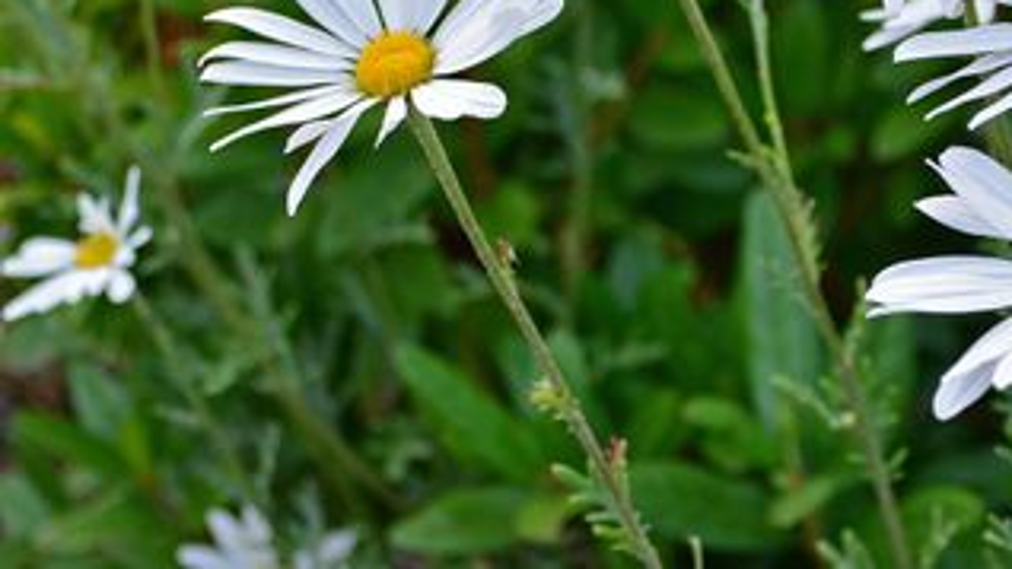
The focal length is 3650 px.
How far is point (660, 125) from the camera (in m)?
0.74
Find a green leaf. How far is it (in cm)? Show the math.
Location: (774, 313)
Edges: (759, 192), (781, 424)
Span in the image = √((781 - 759)² + (424 - 192)²) = 233 px
Actual span ≈ 4.3 cm
Depth = focal length × actual span / span in the image = 3650 × 4.3 / 233 = 67.4 cm
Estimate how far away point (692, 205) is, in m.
0.77
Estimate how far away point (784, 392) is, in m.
0.67
